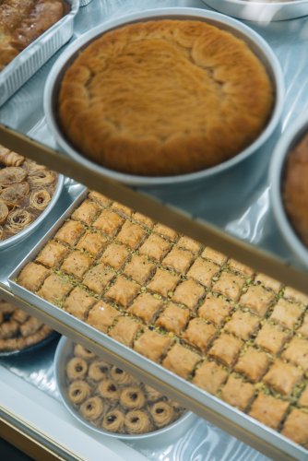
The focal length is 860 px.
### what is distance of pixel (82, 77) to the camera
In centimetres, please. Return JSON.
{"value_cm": 109.4}

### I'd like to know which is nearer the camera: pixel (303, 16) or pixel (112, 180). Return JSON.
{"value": "pixel (112, 180)"}

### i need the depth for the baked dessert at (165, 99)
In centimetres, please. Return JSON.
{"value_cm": 104.6}

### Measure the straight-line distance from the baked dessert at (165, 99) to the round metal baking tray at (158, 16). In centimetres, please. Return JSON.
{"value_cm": 16.8}

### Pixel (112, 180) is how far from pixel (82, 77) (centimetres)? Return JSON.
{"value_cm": 15.0}

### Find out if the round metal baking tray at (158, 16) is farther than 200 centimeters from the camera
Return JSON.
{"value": false}

